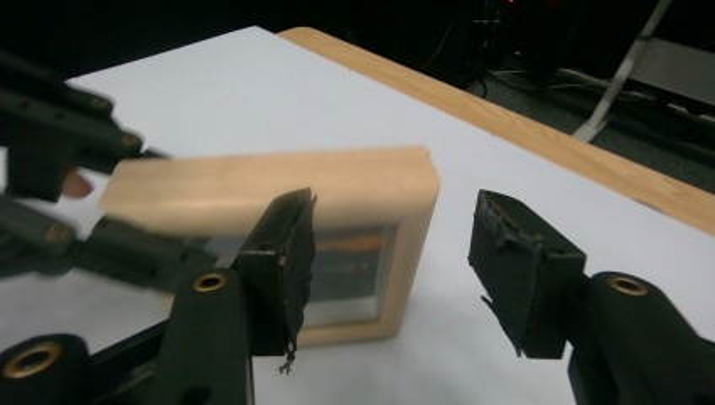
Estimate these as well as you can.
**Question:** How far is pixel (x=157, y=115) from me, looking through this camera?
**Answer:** 14.8 in

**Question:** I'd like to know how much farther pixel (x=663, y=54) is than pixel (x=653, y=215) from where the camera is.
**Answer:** 38.0 in

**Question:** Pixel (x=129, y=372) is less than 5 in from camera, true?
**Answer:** yes

